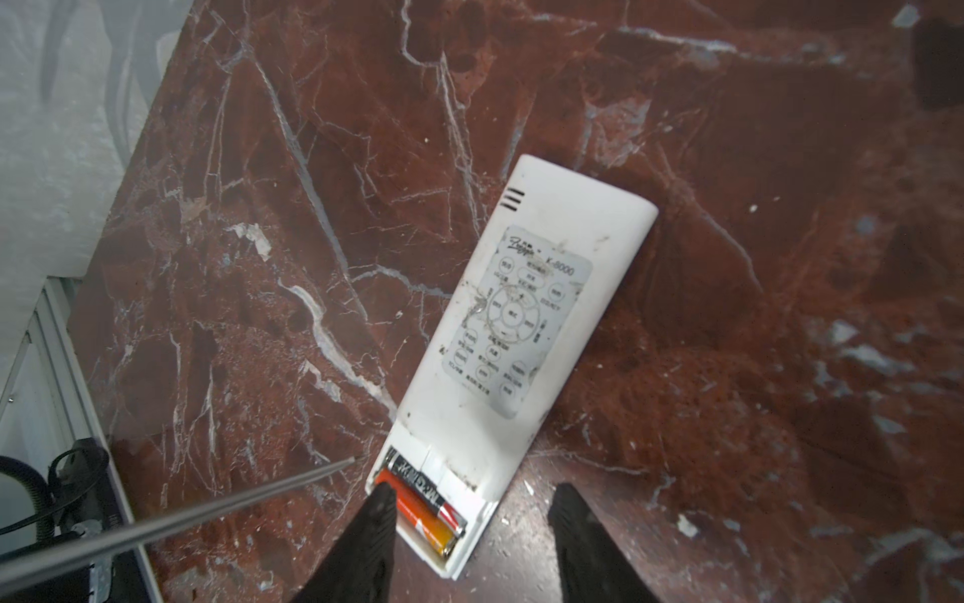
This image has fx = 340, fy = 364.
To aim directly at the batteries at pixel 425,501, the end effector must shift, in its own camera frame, down.
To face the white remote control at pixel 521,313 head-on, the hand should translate twenty-one millimetres to the right and twenty-eight millimetres up.
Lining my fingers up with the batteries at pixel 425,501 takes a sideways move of seventeen millimetres to the left.
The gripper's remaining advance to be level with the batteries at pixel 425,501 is thirty millimetres.
